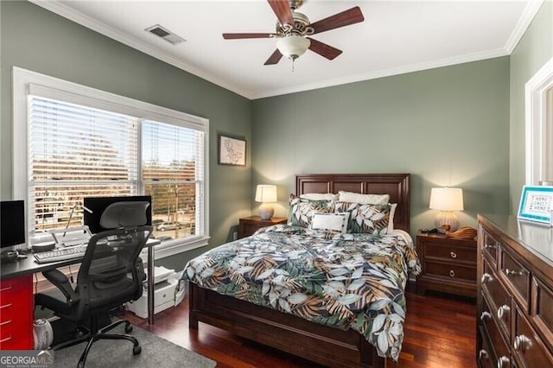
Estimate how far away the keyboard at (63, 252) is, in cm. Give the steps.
Edges: (34, 259), (85, 250)
Real span: about 38.3 cm
Apparent span = sqrt((85 - 34)^2 + (259 - 250)^2) = 52 px
Focal length: about 280 px
Distance = focal length * real span / apparent span = 280 * 38.3 / 52 = 206.2 cm
